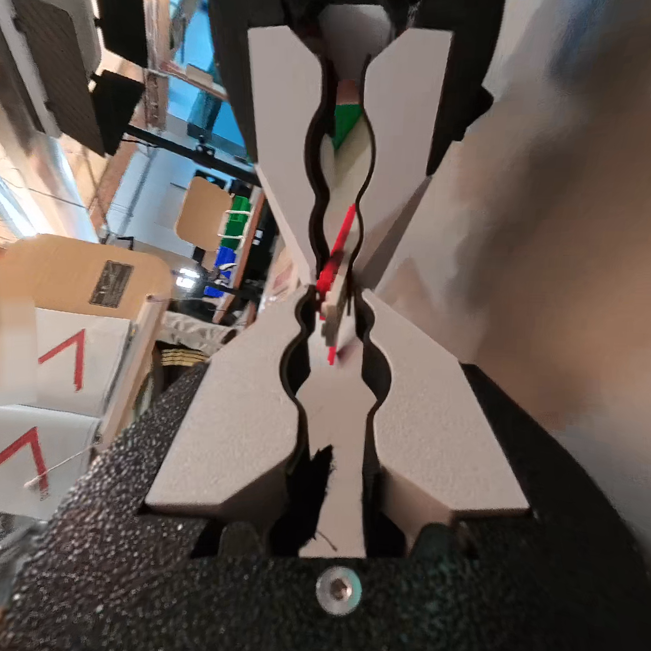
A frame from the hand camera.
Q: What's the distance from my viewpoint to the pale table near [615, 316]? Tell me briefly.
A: Close to 4.0 inches.
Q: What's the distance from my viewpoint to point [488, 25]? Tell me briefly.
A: Close to 4.4 inches.
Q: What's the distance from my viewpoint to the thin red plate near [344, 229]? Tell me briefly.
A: Close to 6.9 inches.
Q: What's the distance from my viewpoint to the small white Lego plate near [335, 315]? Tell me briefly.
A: Close to 5.1 inches.
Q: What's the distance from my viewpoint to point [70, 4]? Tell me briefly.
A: Close to 22.6 inches.
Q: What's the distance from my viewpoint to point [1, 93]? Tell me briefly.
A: Close to 125.1 inches.
